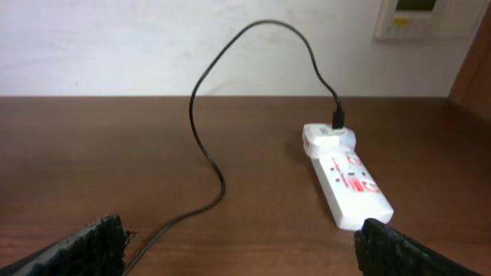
The white adapter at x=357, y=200 is located 0.23 m from the end effector's fingertips.
